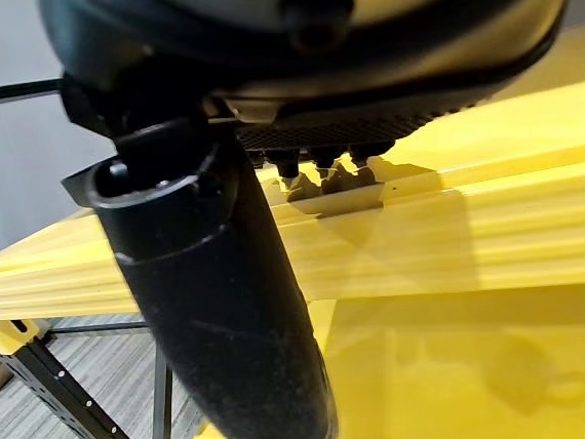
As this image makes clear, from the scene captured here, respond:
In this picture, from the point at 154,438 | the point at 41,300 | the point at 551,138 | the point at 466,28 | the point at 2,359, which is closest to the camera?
the point at 466,28

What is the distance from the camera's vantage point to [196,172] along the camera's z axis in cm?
5.6

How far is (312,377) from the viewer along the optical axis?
77 mm

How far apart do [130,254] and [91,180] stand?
0.61 inches

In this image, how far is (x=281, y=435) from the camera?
0.079 m

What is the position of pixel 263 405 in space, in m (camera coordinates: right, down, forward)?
(-0.007, 0.045, 0.074)

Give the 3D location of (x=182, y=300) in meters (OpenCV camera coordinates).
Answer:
(-0.022, 0.016, 0.061)

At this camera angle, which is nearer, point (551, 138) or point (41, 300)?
point (551, 138)

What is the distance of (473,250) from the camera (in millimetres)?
98

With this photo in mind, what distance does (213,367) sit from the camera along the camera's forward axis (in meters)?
0.068

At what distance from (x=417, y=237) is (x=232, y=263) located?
6.5cm

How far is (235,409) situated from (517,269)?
0.309 ft

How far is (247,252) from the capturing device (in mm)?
62

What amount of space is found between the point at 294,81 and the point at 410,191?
6.9 cm

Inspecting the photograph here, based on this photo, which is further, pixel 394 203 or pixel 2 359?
pixel 2 359

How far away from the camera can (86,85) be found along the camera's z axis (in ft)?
0.176

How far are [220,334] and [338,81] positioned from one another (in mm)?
54

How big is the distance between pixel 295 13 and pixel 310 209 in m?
0.079

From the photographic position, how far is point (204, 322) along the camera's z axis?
64mm

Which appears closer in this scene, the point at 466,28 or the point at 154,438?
the point at 466,28

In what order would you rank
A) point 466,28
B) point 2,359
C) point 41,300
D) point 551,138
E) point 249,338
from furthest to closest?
point 2,359
point 41,300
point 551,138
point 249,338
point 466,28

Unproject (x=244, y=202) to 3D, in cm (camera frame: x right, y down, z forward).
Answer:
(-1.0, -0.3, 6.1)

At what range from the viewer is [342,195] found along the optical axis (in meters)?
0.113
